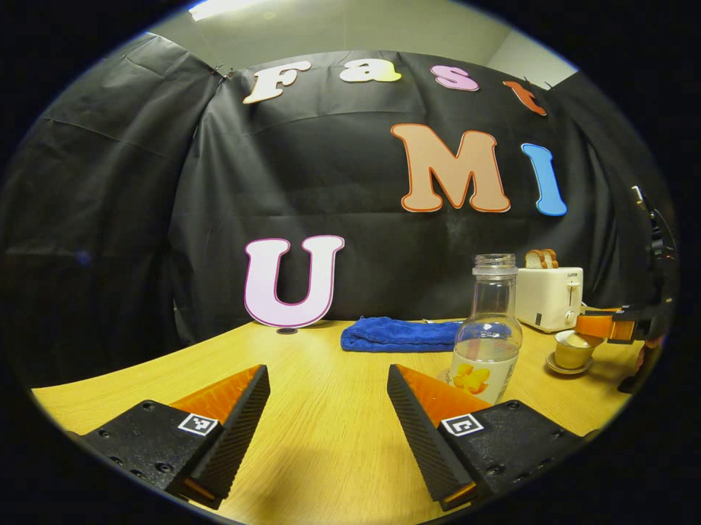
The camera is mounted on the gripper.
<question>How far from the camera would you say pixel (211, 183) is in centimeters?</question>
<answer>69.7cm</answer>
<question>Distance of pixel (317, 325) from the lens in centimeters?</question>
<answer>64.7cm</answer>
<question>Give the depth of pixel (471, 174) relative to the camera. I need it in centimeters.</question>
<answer>62.7cm</answer>
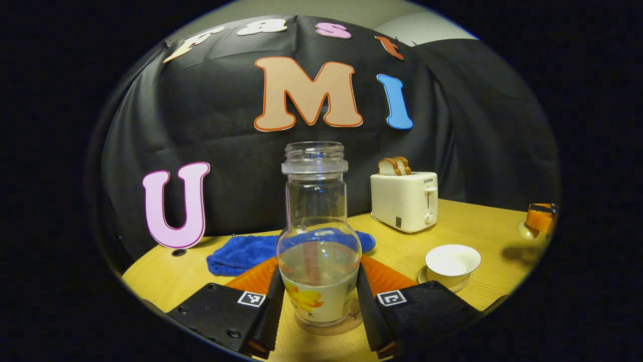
<question>How far from the camera would you say pixel (223, 259) is in centimeters?</question>
<answer>25.6cm</answer>
<question>Distance of pixel (305, 197) from the lens in centimeters?</question>
<answer>9.4cm</answer>
<question>Give the depth of pixel (316, 301) relative to the camera. I need it in centimeters.</question>
<answer>9.1cm</answer>
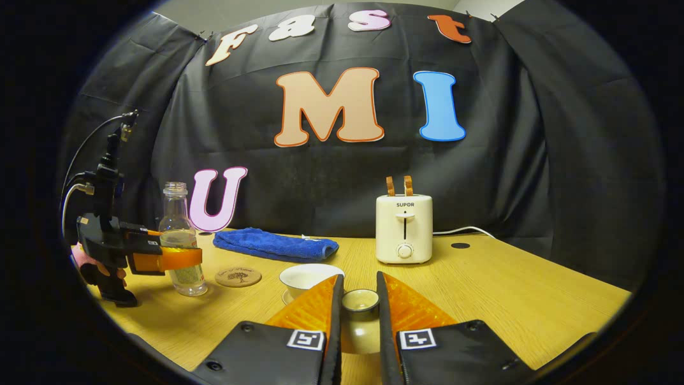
<question>How far from the camera would you say the teacup lid near (361, 303) is in centimeters?</question>
<answer>11.6cm</answer>
<question>Distance of the round cork coaster near (238, 276) from the lens in centimeters?</question>
<answer>35.0cm</answer>
<question>Give the depth of the toaster near (404, 227) relative to the camera. I need it in centimeters.</question>
<answer>44.7cm</answer>
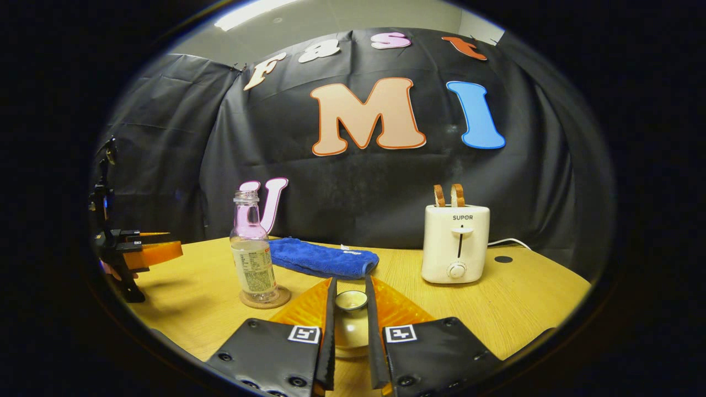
<question>How far from the camera would you say the blue towel near (323, 258) is in centimeters?</question>
<answer>41.6cm</answer>
<question>Distance of the lid near (351, 300) from the lens in centimeters?</question>
<answer>11.7cm</answer>
<question>Give the depth of the round coaster near (282, 298) relative to the camera. I need it in centimeters.</question>
<answer>25.7cm</answer>
